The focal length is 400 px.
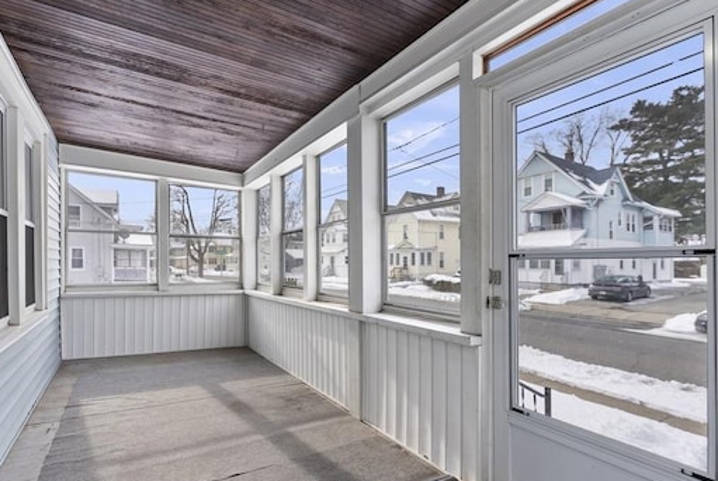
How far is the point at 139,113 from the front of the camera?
12.3 ft

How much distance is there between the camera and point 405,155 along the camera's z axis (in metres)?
2.99

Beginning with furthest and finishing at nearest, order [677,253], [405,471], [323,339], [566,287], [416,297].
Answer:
[323,339]
[416,297]
[405,471]
[566,287]
[677,253]

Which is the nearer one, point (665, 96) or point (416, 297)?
point (665, 96)

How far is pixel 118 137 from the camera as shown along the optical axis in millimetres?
4430

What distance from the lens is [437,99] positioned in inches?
108

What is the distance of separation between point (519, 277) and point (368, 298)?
50.6 inches

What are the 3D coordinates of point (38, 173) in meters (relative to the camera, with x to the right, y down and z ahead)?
(-3.03, -0.63, 3.70)

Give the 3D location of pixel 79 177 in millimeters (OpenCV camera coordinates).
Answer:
(-3539, -782, 4967)

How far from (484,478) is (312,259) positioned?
8.66ft

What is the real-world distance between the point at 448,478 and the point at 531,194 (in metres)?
1.60

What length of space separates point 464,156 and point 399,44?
933mm

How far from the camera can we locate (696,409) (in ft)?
4.78

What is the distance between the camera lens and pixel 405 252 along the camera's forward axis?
297 cm

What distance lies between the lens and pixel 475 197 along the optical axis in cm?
224

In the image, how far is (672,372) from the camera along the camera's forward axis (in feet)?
5.01

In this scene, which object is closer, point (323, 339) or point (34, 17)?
point (34, 17)

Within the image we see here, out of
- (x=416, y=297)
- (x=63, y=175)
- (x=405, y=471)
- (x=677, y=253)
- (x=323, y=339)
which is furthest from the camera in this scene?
(x=63, y=175)

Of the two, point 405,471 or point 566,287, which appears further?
point 405,471

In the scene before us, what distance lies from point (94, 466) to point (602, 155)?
3.17m

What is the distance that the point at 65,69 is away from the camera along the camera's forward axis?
293 cm

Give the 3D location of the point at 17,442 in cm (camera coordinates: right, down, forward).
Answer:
(-232, 137, 255)

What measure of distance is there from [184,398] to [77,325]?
2.37 meters
